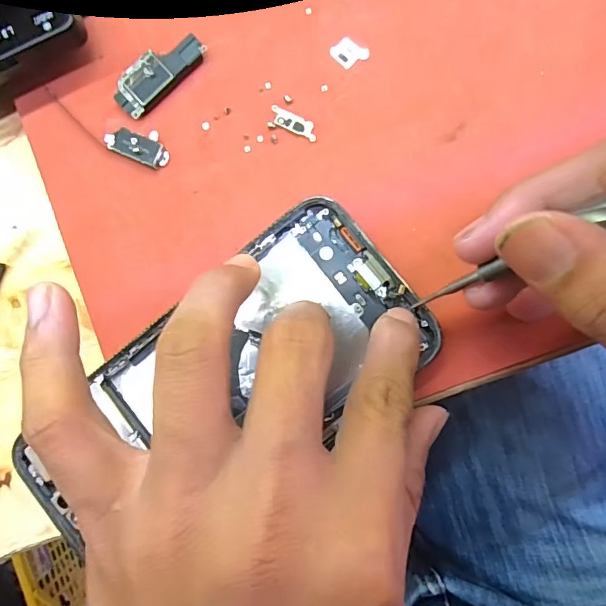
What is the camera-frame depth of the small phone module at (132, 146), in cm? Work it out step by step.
Opposite edges: (105, 134), (169, 161)
True size parallel to the image plane ≈ 2.8 cm
Size in the image = sqrt((169 - 105)^2 + (161 - 134)^2) = 69 px
Focal length ≈ 440 px
Depth = focal length * true size / size in the image = 440 * 2.8 / 69 = 17.9 cm
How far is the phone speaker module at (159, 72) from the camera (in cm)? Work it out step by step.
Opposite edges: (119, 106), (195, 36)
True size parallel to the image plane ≈ 4.2 cm
Size in the image = sqrt((195 - 119)^2 + (106 - 36)^2) = 103 px
Depth = focal length * true size / size in the image = 440 * 4.2 / 103 = 17.9 cm
